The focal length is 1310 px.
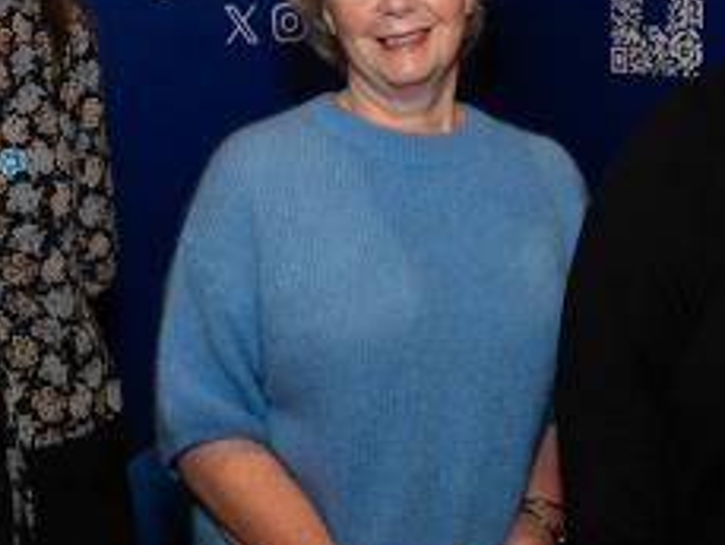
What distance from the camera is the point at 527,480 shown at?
1667 millimetres

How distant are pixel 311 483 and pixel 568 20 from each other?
56.7 inches

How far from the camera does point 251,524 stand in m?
1.55

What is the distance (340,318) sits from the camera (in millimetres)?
1511

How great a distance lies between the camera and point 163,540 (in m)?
2.20

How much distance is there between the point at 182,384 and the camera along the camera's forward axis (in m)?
1.58

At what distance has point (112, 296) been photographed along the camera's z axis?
257cm

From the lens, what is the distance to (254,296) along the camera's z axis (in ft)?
5.09

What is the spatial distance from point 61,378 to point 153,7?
1.14 metres

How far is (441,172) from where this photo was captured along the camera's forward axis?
1608 millimetres

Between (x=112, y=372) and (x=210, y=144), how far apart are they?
1025mm

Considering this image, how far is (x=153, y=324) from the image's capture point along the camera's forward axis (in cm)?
262

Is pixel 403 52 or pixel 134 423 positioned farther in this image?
pixel 134 423

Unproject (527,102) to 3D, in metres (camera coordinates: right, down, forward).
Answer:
(0.36, -0.37, 2.86)

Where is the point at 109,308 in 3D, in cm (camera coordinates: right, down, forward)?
(-49, 7, 257)

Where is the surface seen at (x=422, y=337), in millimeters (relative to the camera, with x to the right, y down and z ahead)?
(70, 75, 1526)

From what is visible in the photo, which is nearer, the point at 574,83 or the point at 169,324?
the point at 169,324

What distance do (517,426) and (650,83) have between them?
110cm

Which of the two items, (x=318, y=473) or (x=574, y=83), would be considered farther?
(x=574, y=83)

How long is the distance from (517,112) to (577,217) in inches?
49.1

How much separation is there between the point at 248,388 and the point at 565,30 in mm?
1402
